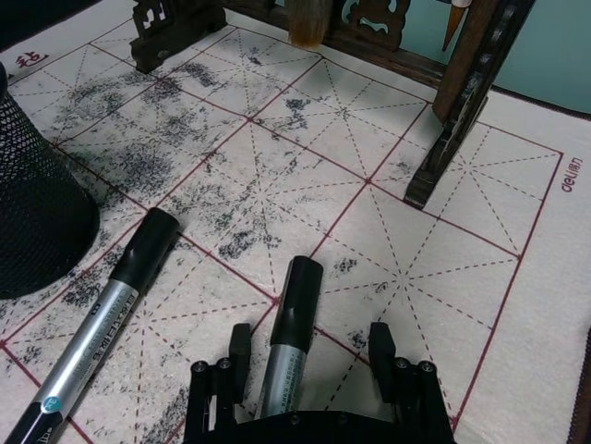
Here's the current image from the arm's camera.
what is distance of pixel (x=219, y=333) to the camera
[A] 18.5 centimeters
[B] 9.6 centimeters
A
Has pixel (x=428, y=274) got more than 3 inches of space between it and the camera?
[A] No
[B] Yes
B
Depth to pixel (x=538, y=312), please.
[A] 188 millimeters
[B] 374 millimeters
A
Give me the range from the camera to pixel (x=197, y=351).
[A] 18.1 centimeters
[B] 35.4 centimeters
A
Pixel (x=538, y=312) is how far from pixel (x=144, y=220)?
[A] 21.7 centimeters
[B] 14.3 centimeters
A
